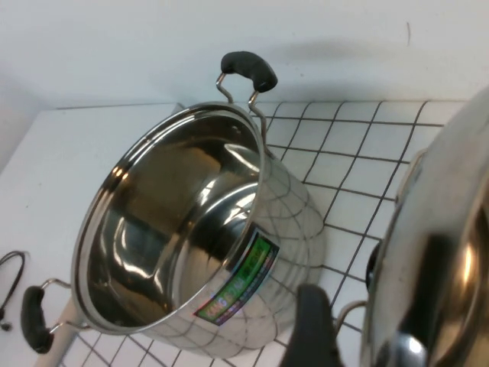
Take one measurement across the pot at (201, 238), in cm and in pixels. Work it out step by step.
Real span ≈ 24.1 cm
Edge pixels: (113, 169), (277, 333)
Apparent span = √((277 − 113)² + (333 − 169)²) = 232 px
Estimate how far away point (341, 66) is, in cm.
47.9
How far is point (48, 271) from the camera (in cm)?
76.6
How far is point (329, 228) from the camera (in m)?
0.459
